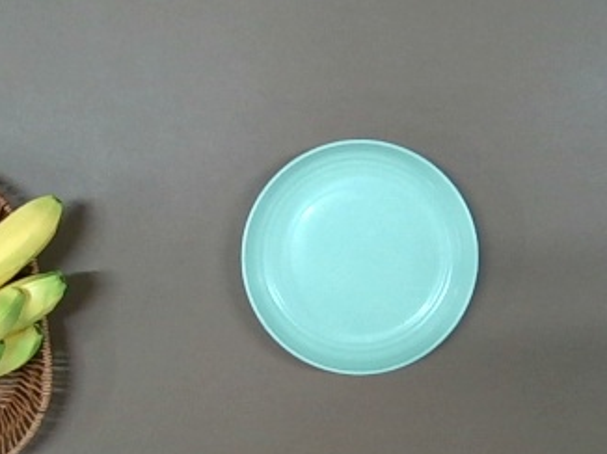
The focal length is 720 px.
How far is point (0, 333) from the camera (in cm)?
55.9
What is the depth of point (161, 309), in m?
0.640
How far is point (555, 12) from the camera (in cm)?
60.5
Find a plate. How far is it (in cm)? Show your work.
Pixel: (358, 246)
Endpoints: (242, 257), (477, 257)
Size in the image = 477 - 242 = 235 px
Physical size ≈ 19.7 cm
Depth = focal length × physical size / size in the image = 720 × 19.7 / 235 = 60.4 cm
